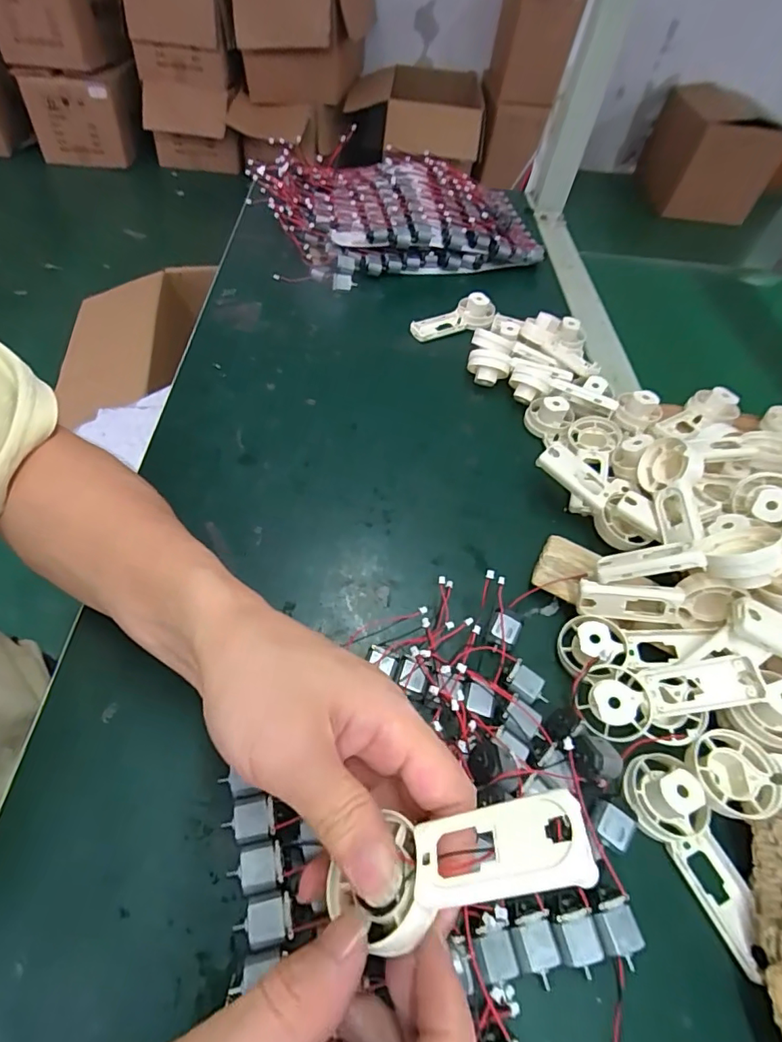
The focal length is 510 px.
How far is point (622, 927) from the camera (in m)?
0.226
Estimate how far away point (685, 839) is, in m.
0.239
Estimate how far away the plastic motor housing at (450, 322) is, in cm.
52.4
